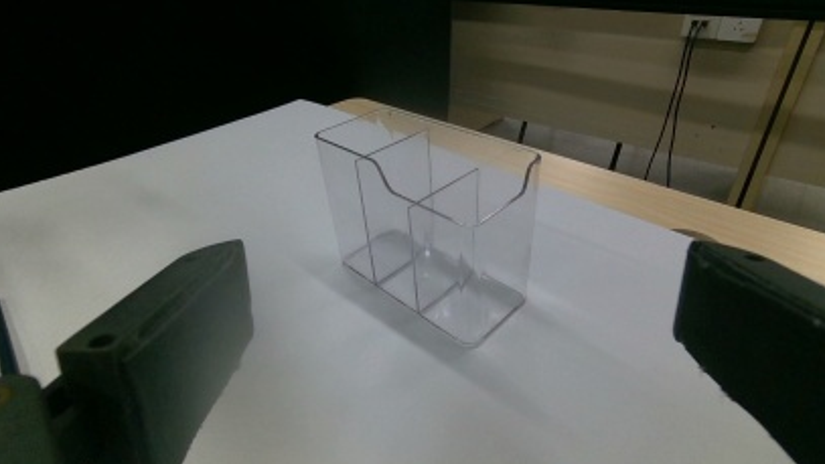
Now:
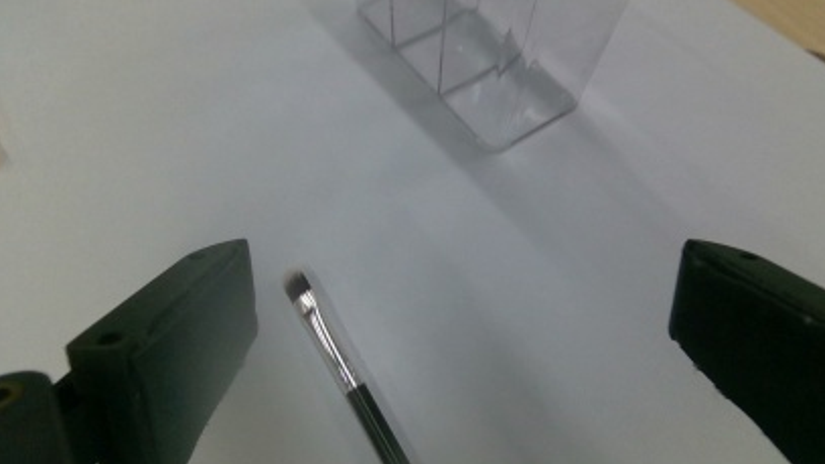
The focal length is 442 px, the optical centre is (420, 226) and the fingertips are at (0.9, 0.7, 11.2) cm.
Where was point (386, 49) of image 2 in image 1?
[369, 286]
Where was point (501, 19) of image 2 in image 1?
[452, 249]
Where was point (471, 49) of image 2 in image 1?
[435, 274]
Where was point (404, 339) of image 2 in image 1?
out of view
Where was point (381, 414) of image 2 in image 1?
out of view
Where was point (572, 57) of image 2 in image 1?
[510, 265]
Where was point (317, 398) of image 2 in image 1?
out of view
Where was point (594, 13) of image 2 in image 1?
[514, 235]
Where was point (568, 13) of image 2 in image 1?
[497, 238]
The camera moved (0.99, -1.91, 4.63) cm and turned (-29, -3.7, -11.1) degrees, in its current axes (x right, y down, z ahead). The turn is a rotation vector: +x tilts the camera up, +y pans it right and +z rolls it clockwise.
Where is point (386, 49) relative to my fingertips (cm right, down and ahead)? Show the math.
Same point in image 1: (369, 286)
Lens distortion: small
Corrected for the turn = (369, 286) rotated by (29, 3.7, 11.1) degrees = (407, 46)
Disparity in x = 407 - 386 = 21 px
Pixels from centre = 407 - 420 = -13 px
Depth = (focal length * move right - pixels from centre * move ahead) / disparity = (442 * 0.99 - (-13) * 4.63) / 21 = (437.58 - (-60.19)) / 21 = 497.77 / 21 = 23.7 cm
Right of the camera = (x - centre x) * depth / focal length = (386 - 420) * 23.7 / 442 = -1.8 cm
Down from the camera = (y - centre y) * depth / focal length = (49 - 226) * 23.7 / 442 = -9.5 cm
Offset = (right, down, depth) - fingertips = (-1.8, -9.5, 23.7) - (0.9, 0.7, 11.2) = (-2.7, -10.2, 12.5) cm
Between the fingers? no
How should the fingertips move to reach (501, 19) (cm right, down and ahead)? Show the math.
Same point in image 1: (452, 249)
Lens distortion: small
Corrected for the turn = (452, 249) rotated by (29, 3.7, 11.1) degrees = (504, 21)
Disparity in x = 504 - 501 = 3 px, too small to triangulate
Depth ≈ 14.8 cm
Right of the camera = (x - centre x) * depth / focal length = (501 - 420) * 14.8 / 442 = 2.7 cm
Down from the camera = (y - centre y) * depth / focal length = (19 - 226) * 14.8 / 442 = -6.9 cm
Offset = (right, down, depth) - fingertips = (2.7, -6.9, 14.8) - (0.9, 0.7, 11.2) = (1.8, -7.6, 3.6) cm
Between the fingers? no
